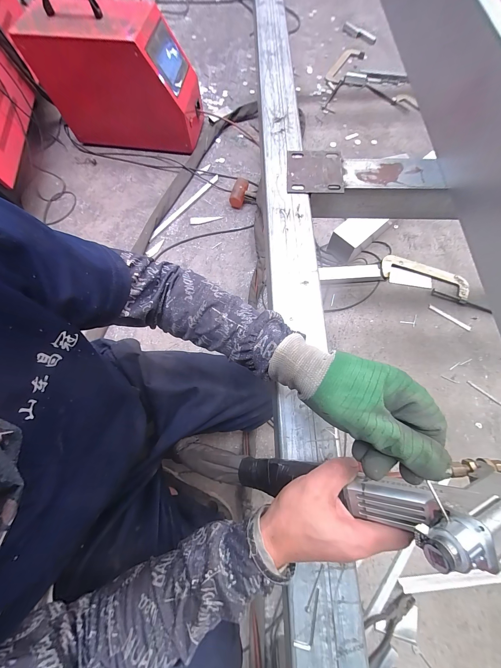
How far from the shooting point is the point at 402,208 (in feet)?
1.628

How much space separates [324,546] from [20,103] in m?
1.697

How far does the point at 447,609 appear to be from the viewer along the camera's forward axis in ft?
2.021

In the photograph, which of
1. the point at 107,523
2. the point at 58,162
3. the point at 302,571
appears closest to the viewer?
the point at 302,571

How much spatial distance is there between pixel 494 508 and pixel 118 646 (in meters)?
0.347

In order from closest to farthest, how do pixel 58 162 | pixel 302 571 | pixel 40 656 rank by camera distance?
1. pixel 40 656
2. pixel 302 571
3. pixel 58 162

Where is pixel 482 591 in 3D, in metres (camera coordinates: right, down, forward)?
(0.606, 0.673, 0.624)

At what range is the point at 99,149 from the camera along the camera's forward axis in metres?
1.207

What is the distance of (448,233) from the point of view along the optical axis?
100.0cm

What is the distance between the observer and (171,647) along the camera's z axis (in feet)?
0.738

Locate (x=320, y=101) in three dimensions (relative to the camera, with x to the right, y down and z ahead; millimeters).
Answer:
(388, -1295, 1334)

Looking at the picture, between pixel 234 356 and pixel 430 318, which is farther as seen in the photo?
pixel 430 318

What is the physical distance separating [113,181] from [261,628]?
1706 millimetres

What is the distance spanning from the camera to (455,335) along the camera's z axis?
2.810ft

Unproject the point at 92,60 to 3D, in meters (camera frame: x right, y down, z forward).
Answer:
(-0.636, -1.101, 0.963)

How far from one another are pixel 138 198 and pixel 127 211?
77 millimetres

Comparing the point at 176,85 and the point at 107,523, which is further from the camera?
the point at 176,85

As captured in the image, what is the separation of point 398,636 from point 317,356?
0.895m

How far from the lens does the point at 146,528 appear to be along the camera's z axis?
14.76 inches

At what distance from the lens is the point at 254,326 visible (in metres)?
0.246

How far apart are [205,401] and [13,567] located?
1.017 feet

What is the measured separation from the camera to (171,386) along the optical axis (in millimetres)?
472

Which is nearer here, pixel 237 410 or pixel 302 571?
pixel 302 571
